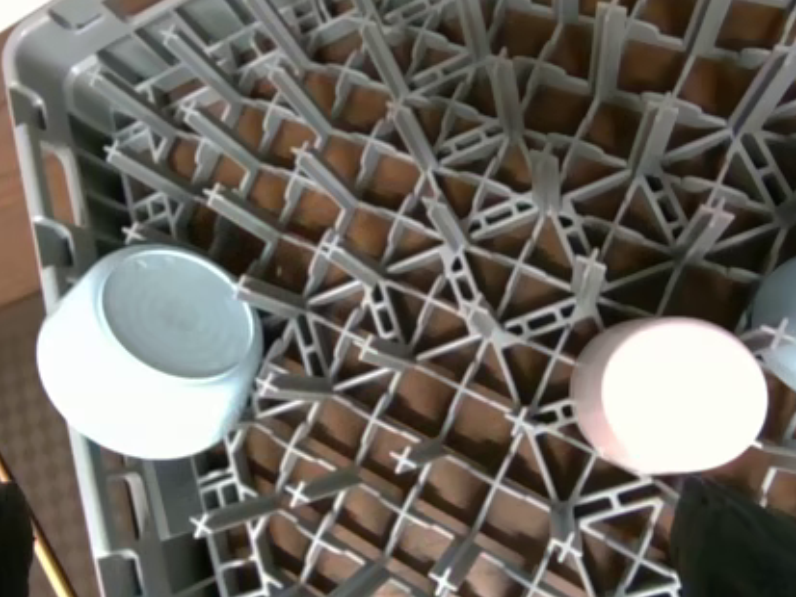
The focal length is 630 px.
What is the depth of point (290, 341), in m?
0.392
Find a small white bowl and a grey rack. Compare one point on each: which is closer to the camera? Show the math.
Small white bowl: pixel (151, 343), depth ≈ 29.9 cm
Grey rack: pixel (492, 156), depth ≈ 37.3 cm
Depths: 29.9 < 37.3
Answer: small white bowl
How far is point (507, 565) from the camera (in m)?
0.326
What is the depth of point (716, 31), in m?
0.322
